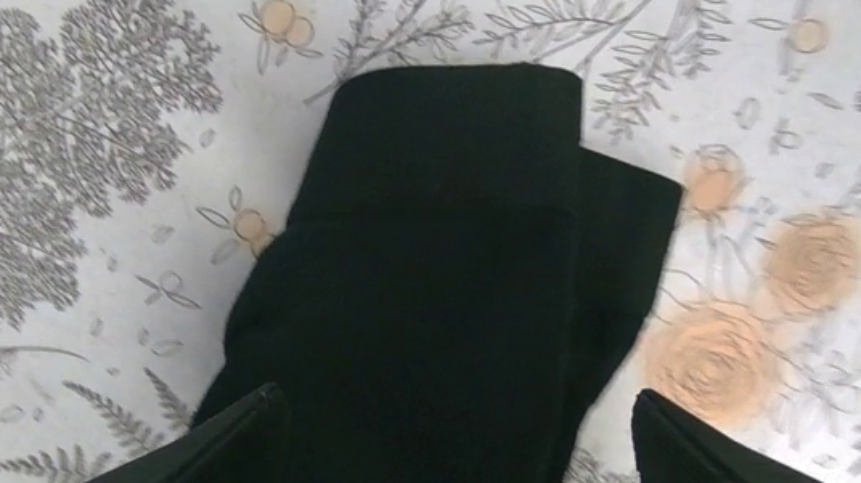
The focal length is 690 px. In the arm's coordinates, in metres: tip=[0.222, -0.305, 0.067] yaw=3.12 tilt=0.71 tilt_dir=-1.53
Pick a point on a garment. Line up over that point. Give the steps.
Garment: pixel (428, 299)
Spot straight below the gripper: (467, 377)
Gap right in the picture ≈ -0.010 m
Gap up in the picture ≈ 0.018 m
Picture right, in the arm's axes = (cos(yaw), sin(yaw)) = (cos(3.12), sin(3.12)) = (-1.000, 0.022)
Picture up, in the arm's axes = (-sin(yaw), cos(yaw)) = (-0.022, -1.000)
Move = gap right * picture right + gap up * picture up = -0.010 * (-1.000, 0.022) + 0.018 * (-0.022, -1.000) = (0.010, -0.018) m
Goal = tip + move = (0.222, -0.305) + (0.010, -0.018) = (0.232, -0.323) m
Distance to move = sqrt(0.010^2 + (-0.018)^2) = 0.021 m
Lined up before the move (within 0.02 m)? 0.021 >= 0.02, so no
